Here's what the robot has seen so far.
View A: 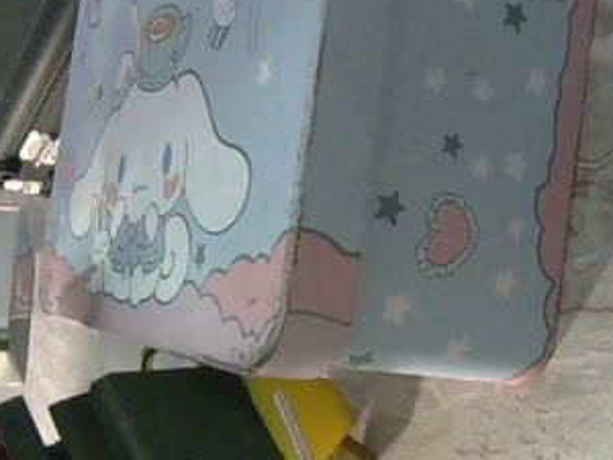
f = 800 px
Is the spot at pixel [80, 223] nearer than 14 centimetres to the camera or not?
No.
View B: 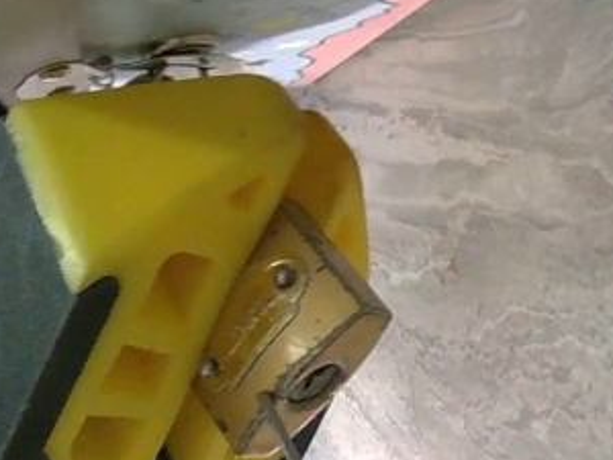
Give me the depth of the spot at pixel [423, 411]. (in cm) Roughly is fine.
20 centimetres.
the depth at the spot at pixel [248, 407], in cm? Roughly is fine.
11 centimetres.
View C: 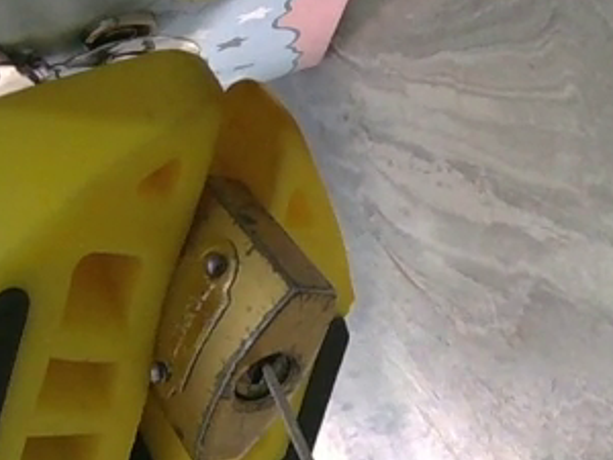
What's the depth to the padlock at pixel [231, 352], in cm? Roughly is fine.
10 centimetres.
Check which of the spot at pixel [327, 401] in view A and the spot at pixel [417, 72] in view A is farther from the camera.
The spot at pixel [327, 401] in view A.
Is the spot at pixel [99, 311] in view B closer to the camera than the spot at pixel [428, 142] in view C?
Yes.
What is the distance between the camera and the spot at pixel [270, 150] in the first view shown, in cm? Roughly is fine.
15 centimetres.
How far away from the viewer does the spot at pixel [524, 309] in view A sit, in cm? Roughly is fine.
17 centimetres.
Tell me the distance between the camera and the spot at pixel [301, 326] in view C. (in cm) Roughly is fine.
10 centimetres.
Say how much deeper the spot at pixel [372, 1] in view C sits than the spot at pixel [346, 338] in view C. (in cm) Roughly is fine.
3 centimetres.
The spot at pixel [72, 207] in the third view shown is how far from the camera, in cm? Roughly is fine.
10 centimetres.
